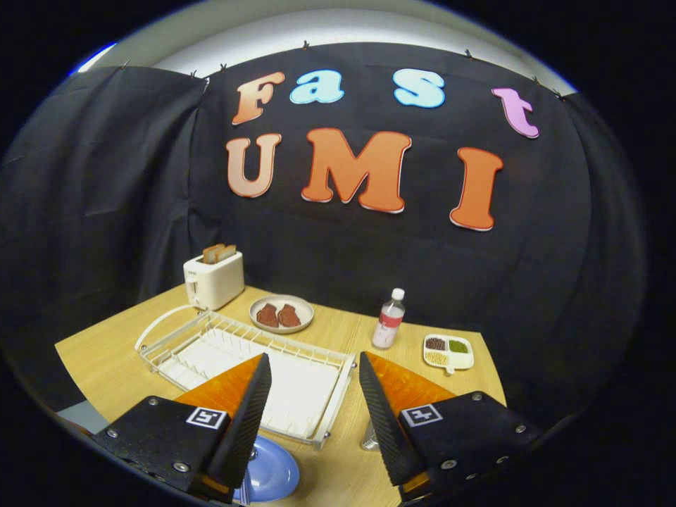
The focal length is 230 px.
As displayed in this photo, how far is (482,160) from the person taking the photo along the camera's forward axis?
56.0 centimetres

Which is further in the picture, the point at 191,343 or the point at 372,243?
the point at 372,243

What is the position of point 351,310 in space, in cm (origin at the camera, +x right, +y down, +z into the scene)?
(5.4, 23.9, 82.9)

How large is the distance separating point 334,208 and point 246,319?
488 mm

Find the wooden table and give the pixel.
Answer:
(95, 359)

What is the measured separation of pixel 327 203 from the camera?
765 mm

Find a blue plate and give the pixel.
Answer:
(272, 476)

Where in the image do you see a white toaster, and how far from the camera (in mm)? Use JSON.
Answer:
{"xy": [213, 279], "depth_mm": 578}

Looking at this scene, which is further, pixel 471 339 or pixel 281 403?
pixel 471 339

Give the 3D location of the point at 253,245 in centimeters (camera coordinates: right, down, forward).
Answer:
(-35.2, -4.1, 91.6)

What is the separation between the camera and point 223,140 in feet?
2.743

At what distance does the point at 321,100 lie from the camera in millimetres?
664

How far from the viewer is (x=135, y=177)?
630mm

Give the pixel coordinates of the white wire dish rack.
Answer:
[193, 345]

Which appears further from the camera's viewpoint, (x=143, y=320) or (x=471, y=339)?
(x=471, y=339)

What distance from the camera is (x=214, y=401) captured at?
72 millimetres

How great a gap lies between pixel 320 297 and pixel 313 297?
3.3 cm

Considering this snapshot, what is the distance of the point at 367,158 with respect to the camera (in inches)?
26.75

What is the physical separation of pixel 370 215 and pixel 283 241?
0.350m

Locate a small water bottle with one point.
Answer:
(389,320)

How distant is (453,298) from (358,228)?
42.3 cm

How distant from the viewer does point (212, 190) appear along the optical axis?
35.98 inches
